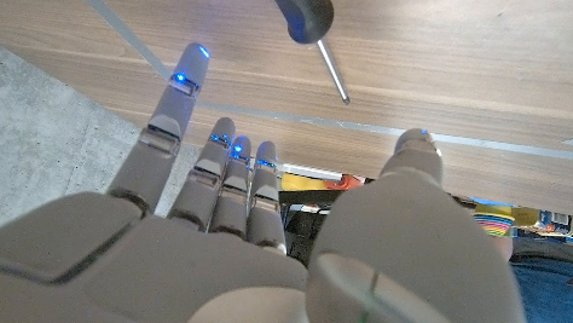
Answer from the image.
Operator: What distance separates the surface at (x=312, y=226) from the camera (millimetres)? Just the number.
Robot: 972
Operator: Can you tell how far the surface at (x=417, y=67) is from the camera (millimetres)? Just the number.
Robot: 205
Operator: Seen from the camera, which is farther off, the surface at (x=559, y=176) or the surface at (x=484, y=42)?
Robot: surface at (x=559, y=176)
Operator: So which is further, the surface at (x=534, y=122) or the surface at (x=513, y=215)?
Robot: surface at (x=513, y=215)
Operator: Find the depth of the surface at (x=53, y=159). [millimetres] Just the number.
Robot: 412
